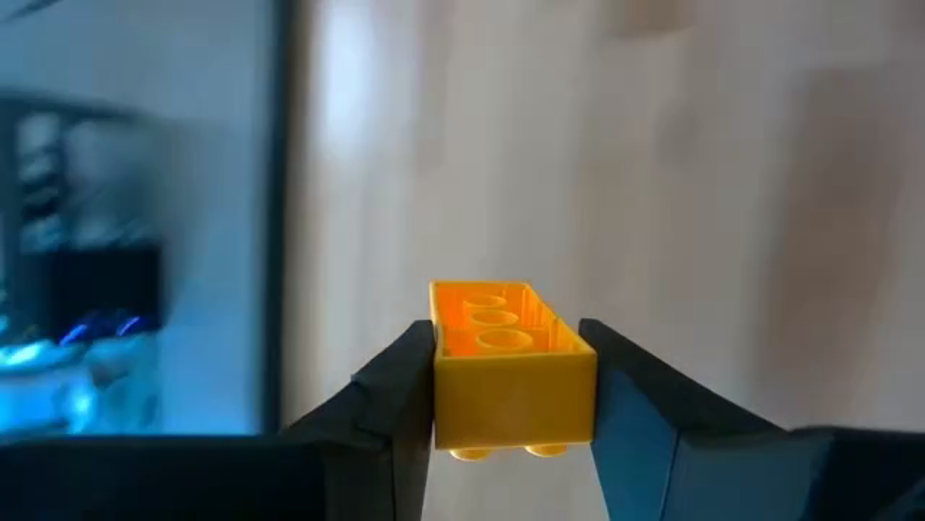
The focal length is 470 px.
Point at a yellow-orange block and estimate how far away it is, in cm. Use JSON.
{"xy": [509, 372], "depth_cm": 8.5}
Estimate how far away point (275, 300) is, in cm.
39.8
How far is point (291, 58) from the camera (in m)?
0.37
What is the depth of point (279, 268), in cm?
39.2
